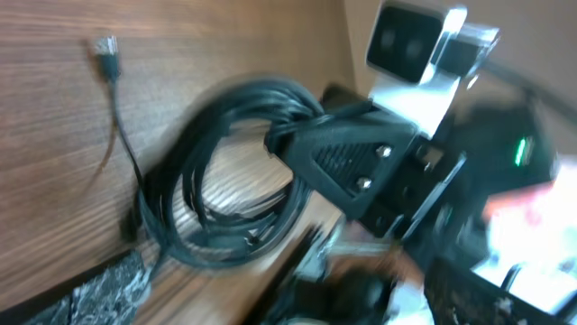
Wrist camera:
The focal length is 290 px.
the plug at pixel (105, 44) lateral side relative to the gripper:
Left
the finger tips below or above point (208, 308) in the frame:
Above
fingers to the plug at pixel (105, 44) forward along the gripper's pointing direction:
18.5 cm
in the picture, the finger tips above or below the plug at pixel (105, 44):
Below
